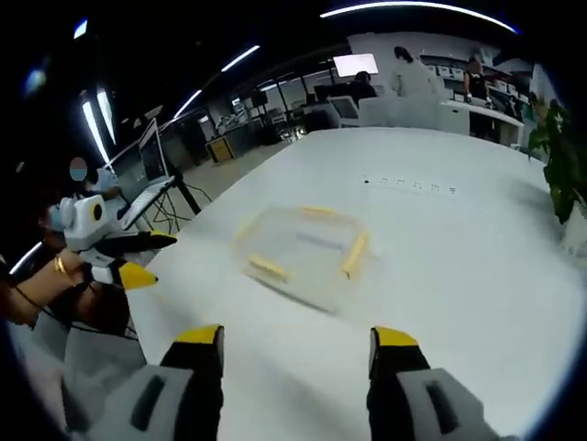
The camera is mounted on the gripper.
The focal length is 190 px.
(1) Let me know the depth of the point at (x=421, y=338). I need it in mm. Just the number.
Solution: 161
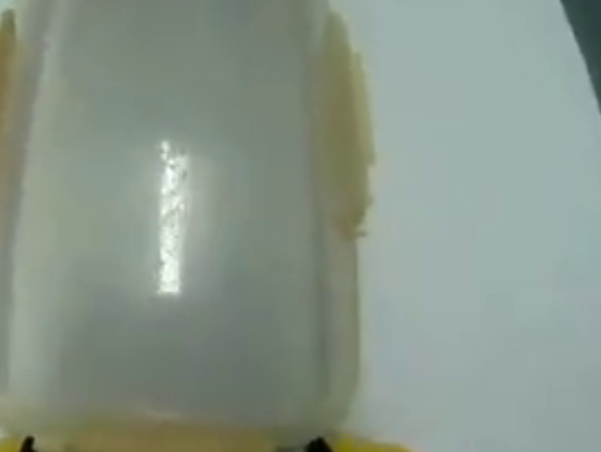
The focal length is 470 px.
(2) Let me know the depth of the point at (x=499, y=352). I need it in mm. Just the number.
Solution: 152
